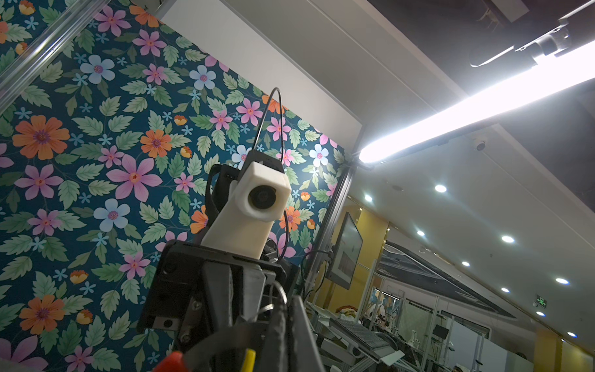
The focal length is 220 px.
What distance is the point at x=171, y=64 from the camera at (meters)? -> 0.729 meters.
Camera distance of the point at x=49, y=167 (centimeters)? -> 57.9 centimeters.
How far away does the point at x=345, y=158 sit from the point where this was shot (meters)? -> 0.929 meters.
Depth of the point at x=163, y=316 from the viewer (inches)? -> 6.3 inches.
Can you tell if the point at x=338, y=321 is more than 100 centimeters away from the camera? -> No.
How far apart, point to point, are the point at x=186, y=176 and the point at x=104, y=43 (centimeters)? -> 46.5 centimeters.
